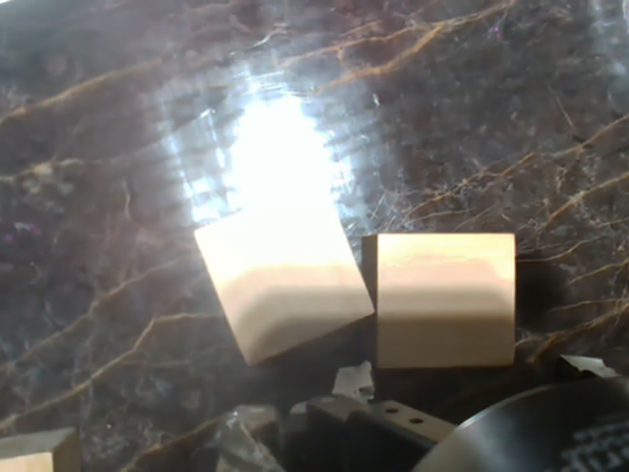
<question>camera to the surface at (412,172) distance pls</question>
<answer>Approximately 25.6 cm.</answer>
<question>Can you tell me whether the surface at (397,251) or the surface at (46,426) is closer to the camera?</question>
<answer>I'd say the surface at (397,251).</answer>
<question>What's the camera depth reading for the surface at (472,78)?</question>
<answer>It's 25.8 cm away.</answer>
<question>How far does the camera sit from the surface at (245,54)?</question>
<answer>I'd estimate 25.2 cm.</answer>
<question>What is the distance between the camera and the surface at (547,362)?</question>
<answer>The depth is 25.9 cm.</answer>
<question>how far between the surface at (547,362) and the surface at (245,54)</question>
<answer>My estimate is 18.7 cm.</answer>
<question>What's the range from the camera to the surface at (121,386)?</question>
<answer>Maybe 24.9 cm.</answer>
